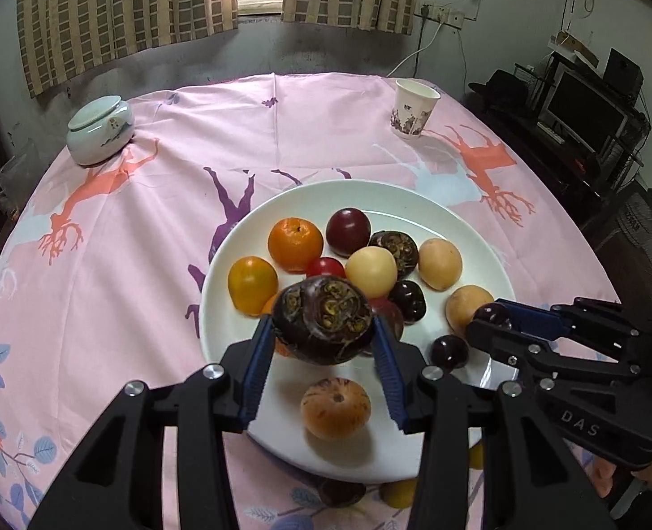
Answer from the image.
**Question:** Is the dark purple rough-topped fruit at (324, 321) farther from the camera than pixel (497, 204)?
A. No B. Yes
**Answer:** A

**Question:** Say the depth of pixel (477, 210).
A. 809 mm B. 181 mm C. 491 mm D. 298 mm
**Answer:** D

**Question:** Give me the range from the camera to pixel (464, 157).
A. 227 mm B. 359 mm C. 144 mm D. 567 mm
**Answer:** B

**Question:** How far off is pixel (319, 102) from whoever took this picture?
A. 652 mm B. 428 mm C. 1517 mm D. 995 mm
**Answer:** B

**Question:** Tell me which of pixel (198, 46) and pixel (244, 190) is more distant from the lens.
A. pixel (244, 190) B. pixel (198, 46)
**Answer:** B

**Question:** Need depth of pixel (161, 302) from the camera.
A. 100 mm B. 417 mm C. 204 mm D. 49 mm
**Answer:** C

